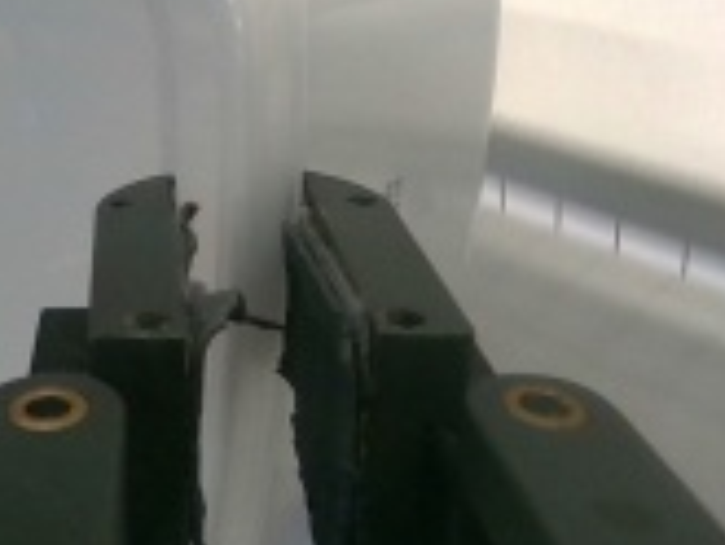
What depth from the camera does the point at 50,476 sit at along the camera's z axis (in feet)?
0.197

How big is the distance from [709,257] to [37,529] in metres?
0.383

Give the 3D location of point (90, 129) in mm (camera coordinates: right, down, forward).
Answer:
(-39, -21, 133)

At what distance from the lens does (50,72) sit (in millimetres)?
136

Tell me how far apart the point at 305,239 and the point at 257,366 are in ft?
0.077

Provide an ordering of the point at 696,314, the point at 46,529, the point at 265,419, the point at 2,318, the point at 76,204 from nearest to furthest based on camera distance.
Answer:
the point at 46,529 → the point at 265,419 → the point at 76,204 → the point at 2,318 → the point at 696,314

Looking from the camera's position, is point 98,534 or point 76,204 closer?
point 98,534

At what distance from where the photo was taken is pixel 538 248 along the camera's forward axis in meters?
0.415

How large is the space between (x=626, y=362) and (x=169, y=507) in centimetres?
31.4

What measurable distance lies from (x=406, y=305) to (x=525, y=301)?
32.1 centimetres

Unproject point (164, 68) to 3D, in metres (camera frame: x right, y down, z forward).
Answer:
(-0.024, -0.025, 0.113)

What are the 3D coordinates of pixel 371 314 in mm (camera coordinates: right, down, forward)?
(0, 3, 79)

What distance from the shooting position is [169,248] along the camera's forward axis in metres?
0.089

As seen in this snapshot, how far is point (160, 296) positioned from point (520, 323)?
318 mm

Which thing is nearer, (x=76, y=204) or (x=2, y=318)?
(x=76, y=204)

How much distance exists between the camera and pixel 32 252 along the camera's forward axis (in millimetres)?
155

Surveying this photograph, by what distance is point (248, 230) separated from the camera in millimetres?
108

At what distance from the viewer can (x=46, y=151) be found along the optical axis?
0.144 metres

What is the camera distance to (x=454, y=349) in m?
0.078

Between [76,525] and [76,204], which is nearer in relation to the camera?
[76,525]

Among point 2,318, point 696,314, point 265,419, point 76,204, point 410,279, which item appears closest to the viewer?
point 410,279

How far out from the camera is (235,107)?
0.103 meters

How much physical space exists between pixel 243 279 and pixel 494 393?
42mm
